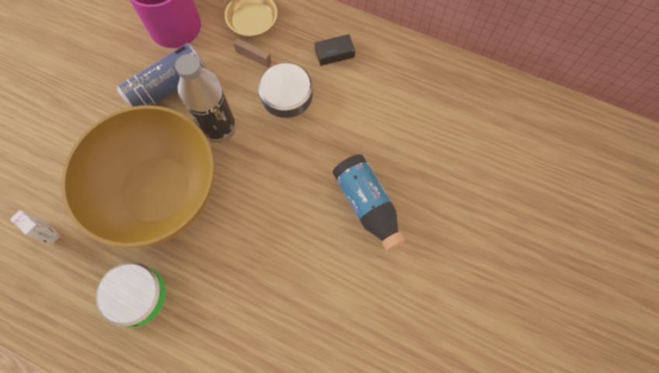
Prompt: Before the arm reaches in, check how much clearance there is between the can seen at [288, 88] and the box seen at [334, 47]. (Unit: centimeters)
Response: 3.5

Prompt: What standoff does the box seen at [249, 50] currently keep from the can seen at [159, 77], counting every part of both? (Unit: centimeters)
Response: 5.9

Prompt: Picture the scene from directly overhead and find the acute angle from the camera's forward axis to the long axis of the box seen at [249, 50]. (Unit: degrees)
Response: 60

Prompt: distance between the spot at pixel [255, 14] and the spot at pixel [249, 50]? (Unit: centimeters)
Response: 9.2

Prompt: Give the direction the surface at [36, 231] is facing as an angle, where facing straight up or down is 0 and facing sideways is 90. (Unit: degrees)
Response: 90

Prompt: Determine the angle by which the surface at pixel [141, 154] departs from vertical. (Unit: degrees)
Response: 57

